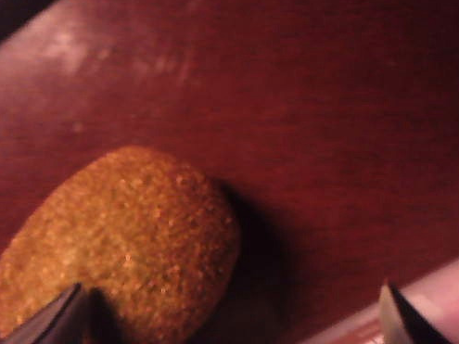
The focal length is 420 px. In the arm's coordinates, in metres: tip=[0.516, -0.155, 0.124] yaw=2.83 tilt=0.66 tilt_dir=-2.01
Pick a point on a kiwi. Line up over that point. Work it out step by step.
Kiwi: at (121, 243)
Going straight down, the gripper lands at: (231, 269)
Error right in the image ≈ -0.028 m
Error up in the image ≈ 0.009 m
Image right, in the arm's axes = (cos(yaw), sin(yaw)) = (cos(2.83), sin(2.83)) = (-0.952, 0.307)
Image up, in the arm's axes = (-sin(yaw), cos(yaw)) = (-0.307, -0.952)
Move = error right * image right + error up * image up = -0.028 * (-0.952, 0.307) + 0.009 * (-0.307, -0.952) = (0.024, -0.017) m
Goal = tip + move = (0.516, -0.155) + (0.024, -0.017) = (0.540, -0.172) m
Length of the move = sqrt(0.024^2 + (-0.017)^2) = 0.029 m
Lined up before moving (within 0.02 m)? 0.029 >= 0.02, so no
